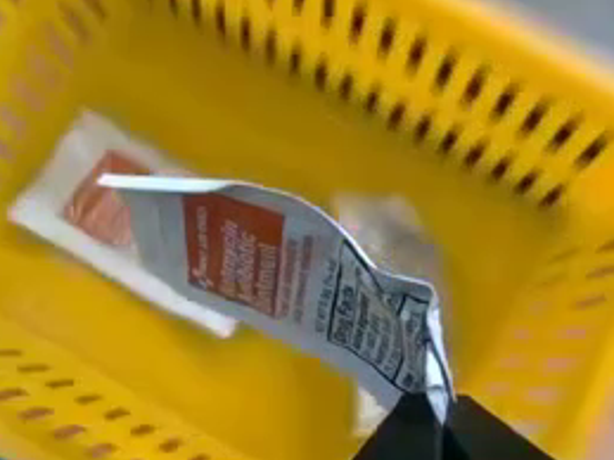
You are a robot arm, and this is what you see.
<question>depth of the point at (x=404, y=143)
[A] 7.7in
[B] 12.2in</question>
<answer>A</answer>
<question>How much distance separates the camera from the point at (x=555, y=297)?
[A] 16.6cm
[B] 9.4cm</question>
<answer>A</answer>
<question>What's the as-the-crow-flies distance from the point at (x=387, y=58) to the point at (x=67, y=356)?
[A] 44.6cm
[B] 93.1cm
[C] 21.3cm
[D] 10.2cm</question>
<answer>D</answer>
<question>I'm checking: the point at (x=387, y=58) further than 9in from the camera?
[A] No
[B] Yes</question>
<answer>A</answer>
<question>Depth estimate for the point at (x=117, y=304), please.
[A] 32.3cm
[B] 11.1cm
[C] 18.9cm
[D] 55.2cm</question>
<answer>C</answer>
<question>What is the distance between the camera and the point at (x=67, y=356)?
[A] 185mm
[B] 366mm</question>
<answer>A</answer>
